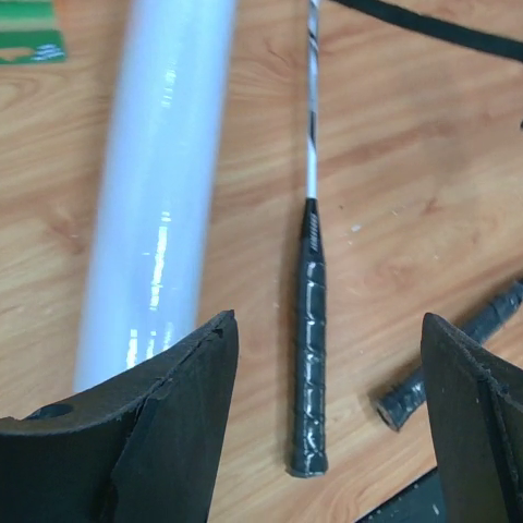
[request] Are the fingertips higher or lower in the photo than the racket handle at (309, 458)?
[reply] In the photo, the fingertips appear higher than the racket handle at (309, 458).
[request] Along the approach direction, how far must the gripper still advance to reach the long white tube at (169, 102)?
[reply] 17.2 centimeters from the fingertips.
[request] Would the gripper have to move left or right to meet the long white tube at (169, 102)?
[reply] Left, as far as I can tell.
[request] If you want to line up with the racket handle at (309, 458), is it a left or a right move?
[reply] Left, that's it.
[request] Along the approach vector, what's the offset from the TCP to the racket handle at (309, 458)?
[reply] That'd be 2.3 centimeters.
